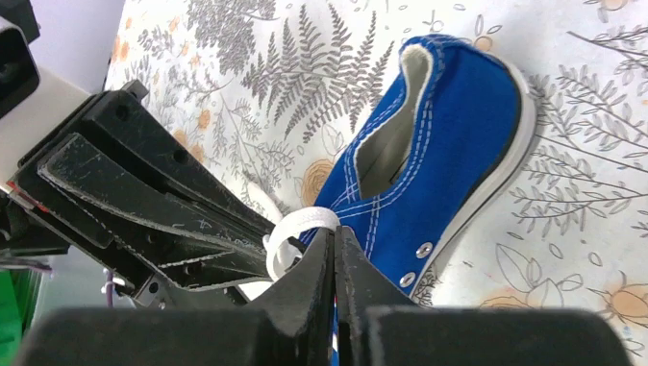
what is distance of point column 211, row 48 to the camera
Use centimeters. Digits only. 40.2
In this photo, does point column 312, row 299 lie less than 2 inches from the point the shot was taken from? No
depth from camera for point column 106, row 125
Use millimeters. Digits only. 188
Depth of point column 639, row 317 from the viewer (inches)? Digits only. 6.2
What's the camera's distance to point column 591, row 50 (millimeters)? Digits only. 177
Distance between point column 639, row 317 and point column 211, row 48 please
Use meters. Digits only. 0.383
